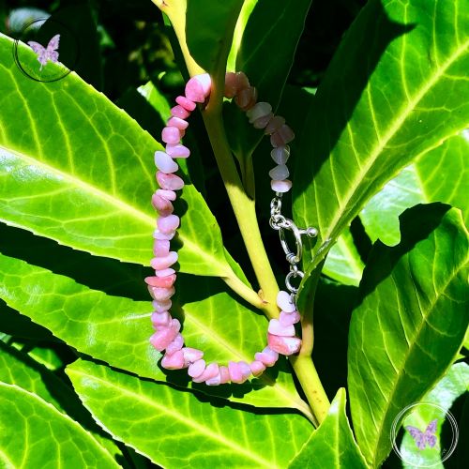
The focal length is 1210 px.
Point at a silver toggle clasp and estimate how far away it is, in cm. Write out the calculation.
Position in the image: (297, 240)
Endpoints: (292, 220), (292, 264)
Size in the image = 264 − 220 = 44 px
Physical size ≈ 1.2 cm
Depth = focal length × physical size / size in the image = 1210 × 1.2 / 44 = 33.0 cm
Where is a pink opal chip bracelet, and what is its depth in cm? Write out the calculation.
Position in the image: (171, 224)
Endpoints: (207, 75), (210, 385)
Size in the image = √((210 − 207)² + (385 − 75)²) = 310 px
Physical size ≈ 8.2 cm
Depth = focal length × physical size / size in the image = 1210 × 8.2 / 310 = 32.0 cm
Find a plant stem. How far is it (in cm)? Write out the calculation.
Position in the image: (242, 207)
Endpoints: (214, 89), (276, 316)
Size in the image = √((276 − 214)² + (316 − 89)²) = 235 px
Physical size ≈ 6.2 cm
Depth = focal length × physical size / size in the image = 1210 × 6.2 / 235 = 31.9 cm
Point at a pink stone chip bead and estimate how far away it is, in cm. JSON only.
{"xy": [165, 335], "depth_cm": 32.8}
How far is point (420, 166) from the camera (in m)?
0.373
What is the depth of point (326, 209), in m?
0.318
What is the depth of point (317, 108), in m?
0.322
